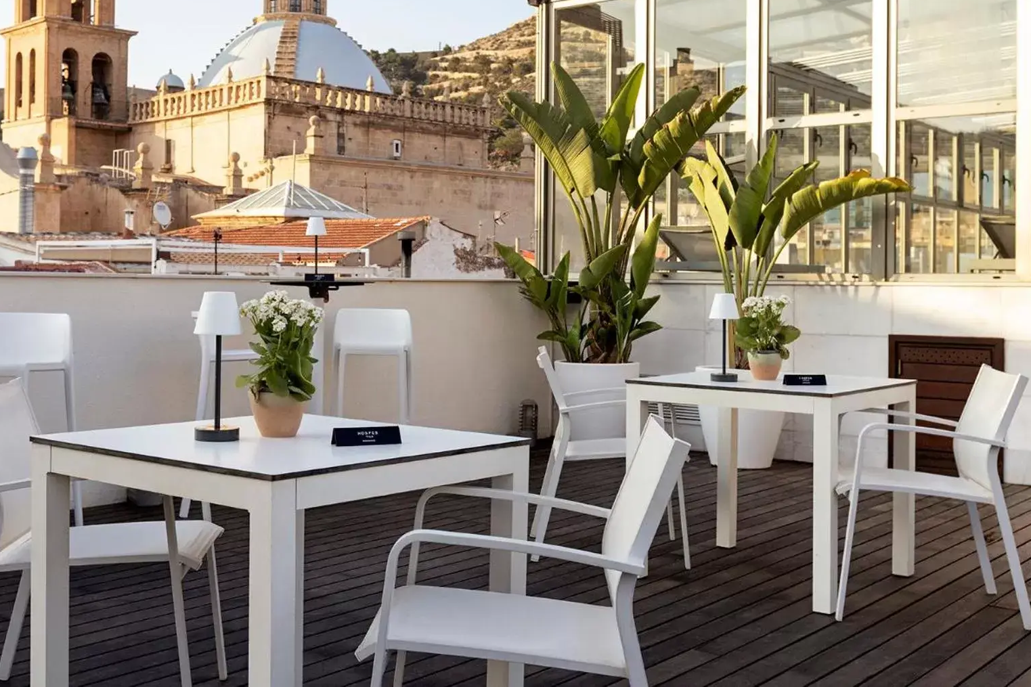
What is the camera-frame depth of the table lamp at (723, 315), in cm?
525.8
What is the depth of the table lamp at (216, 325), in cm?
325.0
